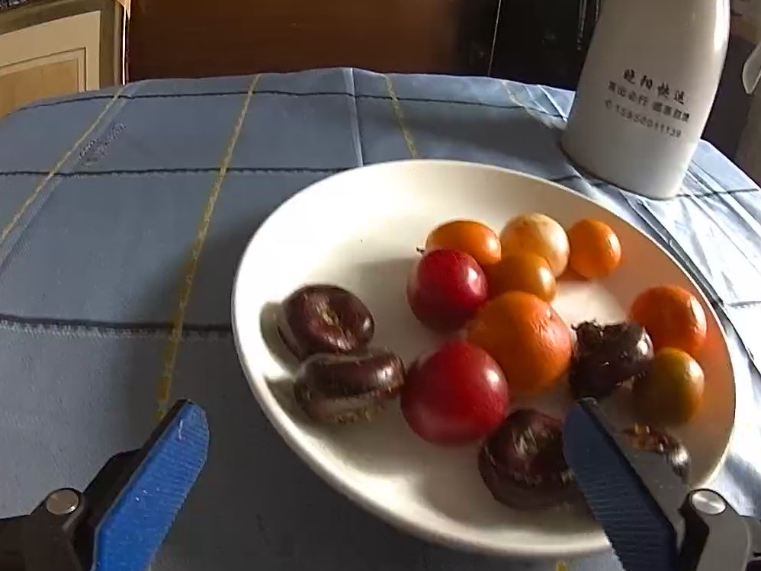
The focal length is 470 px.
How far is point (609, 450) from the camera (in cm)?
8.5
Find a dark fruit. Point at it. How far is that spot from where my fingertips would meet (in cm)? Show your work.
Where the fingertips would meet: pixel (383, 400), depth ≈ 13.1 cm
Dark fruit: pixel (457, 394), depth ≈ 16.1 cm
Ahead = object depth - fingertip depth = 16.1 - 13.1 = 3.0 cm
Right of the fingertips ≈ 2.6 cm
Down from the fingertips ≈ 0.6 cm
Straight-line distance = √(ahead² + right² + down²) = √(3.0² + 2.6² + 0.6²) = 4.0 cm
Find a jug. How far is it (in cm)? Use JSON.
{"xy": [643, 101], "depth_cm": 35.1}
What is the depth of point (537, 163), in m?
0.41
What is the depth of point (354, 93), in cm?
49.1
